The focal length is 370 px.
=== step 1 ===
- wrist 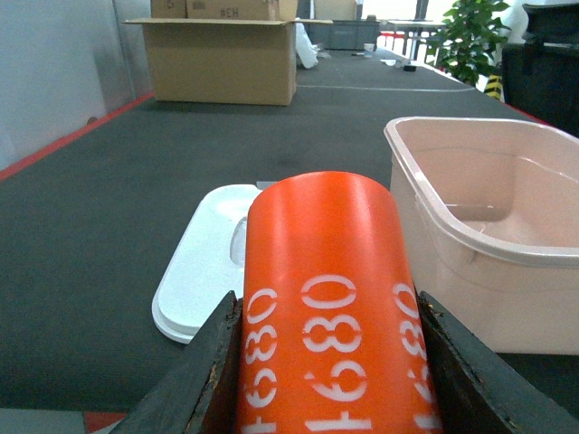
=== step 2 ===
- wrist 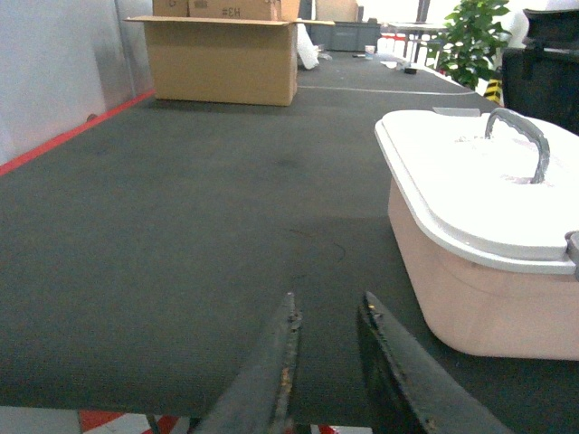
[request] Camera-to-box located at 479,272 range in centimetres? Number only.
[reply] 27.9
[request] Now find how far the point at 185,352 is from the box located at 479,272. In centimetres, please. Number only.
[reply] 27.5
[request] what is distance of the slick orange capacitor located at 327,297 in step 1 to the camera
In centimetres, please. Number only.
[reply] 7.6
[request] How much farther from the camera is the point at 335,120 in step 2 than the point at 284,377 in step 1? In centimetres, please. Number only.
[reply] 101.2
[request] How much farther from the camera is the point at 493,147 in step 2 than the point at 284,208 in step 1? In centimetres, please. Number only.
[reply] 30.6
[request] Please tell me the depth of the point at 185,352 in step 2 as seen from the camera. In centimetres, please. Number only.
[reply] 35.6
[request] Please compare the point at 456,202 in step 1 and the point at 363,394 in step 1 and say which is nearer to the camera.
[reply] point at 363,394 in step 1
